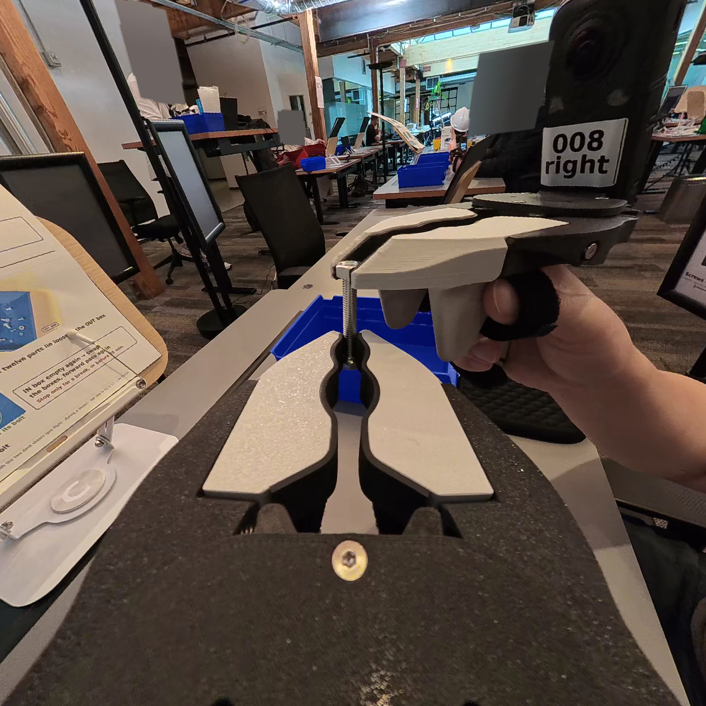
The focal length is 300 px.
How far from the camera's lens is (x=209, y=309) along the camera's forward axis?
8.272 ft

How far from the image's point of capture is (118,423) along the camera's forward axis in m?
0.52

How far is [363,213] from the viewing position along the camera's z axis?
4.81 metres

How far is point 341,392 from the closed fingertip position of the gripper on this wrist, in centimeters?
36.4

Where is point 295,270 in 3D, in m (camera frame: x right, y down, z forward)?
(-0.255, -0.370, 1.323)

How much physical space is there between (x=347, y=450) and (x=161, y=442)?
304mm

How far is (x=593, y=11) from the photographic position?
123mm

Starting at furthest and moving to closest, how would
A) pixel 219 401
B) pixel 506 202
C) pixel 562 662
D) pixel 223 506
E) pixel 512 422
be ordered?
pixel 219 401
pixel 512 422
pixel 506 202
pixel 223 506
pixel 562 662

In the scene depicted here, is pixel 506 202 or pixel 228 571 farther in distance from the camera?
pixel 506 202

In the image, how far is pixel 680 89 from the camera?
344.5 centimetres

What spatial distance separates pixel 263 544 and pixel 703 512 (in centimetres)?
67.2

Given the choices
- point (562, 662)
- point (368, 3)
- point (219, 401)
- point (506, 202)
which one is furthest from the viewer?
point (368, 3)

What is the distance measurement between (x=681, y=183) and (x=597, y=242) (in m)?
4.42

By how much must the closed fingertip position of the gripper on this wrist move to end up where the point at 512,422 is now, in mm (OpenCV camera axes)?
(229, 108, 281)

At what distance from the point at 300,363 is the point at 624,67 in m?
0.18

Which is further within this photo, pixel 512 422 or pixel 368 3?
pixel 368 3

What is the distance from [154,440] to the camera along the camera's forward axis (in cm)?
48.0

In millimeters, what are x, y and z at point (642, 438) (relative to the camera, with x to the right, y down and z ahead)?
(214, 63, 219)

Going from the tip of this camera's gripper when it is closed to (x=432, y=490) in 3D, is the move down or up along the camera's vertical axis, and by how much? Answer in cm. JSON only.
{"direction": "down", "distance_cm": 3.8}

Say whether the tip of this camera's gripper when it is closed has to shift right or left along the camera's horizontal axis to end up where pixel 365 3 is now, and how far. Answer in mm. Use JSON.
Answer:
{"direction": "right", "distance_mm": 194}

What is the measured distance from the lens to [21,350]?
1.005ft

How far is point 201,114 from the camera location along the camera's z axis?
1.89 metres

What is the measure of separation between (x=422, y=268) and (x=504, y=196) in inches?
4.31

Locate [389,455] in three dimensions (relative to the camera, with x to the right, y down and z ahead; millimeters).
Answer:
(9, 25, 72)

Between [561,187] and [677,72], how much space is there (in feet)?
24.65

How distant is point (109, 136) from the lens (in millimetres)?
3984

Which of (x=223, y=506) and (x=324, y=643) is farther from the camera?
(x=223, y=506)
